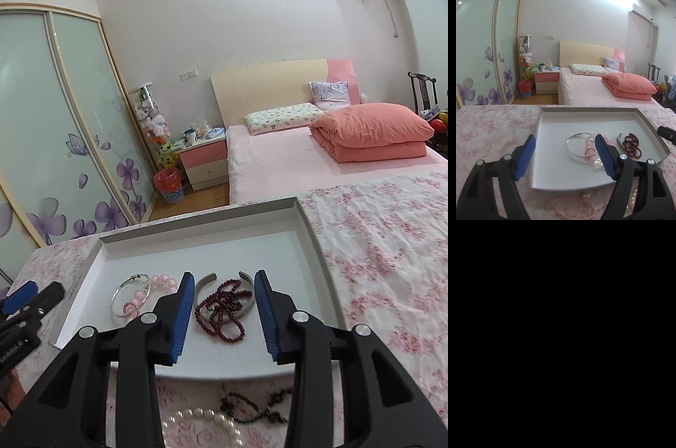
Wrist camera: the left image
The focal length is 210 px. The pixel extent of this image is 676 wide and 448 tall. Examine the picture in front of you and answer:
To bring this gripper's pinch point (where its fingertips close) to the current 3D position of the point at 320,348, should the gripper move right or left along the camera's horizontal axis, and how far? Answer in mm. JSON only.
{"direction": "right", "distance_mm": 31}

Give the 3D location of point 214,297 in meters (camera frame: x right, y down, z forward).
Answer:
(-0.010, 0.076, 0.210)

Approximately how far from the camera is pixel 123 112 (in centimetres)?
175.2

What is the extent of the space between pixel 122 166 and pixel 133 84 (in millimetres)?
959

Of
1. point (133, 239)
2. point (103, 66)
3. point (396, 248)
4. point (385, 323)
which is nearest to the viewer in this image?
point (385, 323)

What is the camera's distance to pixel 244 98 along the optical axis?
178.6 cm

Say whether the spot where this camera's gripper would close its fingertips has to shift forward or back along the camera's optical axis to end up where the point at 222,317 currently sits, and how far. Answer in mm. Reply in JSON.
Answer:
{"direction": "forward", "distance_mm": 57}

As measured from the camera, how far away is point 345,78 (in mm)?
1524

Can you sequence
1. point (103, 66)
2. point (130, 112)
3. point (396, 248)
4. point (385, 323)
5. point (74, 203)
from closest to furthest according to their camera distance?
point (385, 323) < point (396, 248) < point (74, 203) < point (103, 66) < point (130, 112)

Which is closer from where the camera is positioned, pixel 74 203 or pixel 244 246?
pixel 244 246

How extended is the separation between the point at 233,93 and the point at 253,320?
2.070 meters

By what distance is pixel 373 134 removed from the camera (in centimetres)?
79.8

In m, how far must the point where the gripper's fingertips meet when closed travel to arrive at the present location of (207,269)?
0.129

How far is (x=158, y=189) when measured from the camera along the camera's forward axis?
224.1 cm

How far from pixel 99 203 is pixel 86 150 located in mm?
421

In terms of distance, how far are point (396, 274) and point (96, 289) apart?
1.306 feet

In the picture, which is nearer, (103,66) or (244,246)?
(244,246)

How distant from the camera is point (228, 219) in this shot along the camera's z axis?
29.2 centimetres

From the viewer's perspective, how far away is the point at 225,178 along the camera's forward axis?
2.006 metres

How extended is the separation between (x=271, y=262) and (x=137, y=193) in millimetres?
1848

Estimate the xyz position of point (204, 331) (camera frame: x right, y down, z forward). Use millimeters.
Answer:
(-19, 106, 191)

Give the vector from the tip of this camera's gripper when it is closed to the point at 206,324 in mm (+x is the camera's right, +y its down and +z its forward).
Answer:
(-19, 62, 62)

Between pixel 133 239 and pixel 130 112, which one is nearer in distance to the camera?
pixel 133 239

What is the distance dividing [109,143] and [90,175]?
1.263 feet

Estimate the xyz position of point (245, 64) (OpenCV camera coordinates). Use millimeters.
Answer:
(208, -1549, 1636)

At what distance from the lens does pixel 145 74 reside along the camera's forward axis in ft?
5.506

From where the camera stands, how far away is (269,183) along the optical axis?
0.993 meters
